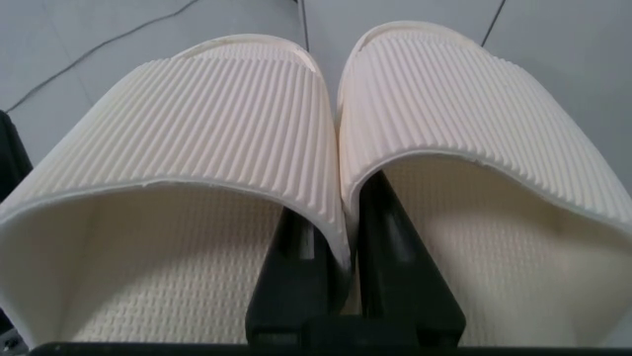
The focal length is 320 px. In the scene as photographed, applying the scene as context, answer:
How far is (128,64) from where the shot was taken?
102.5 cm

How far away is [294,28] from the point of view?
950 mm

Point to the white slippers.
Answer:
(395, 109)

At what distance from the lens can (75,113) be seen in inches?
38.03

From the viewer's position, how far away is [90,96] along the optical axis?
98.1 cm
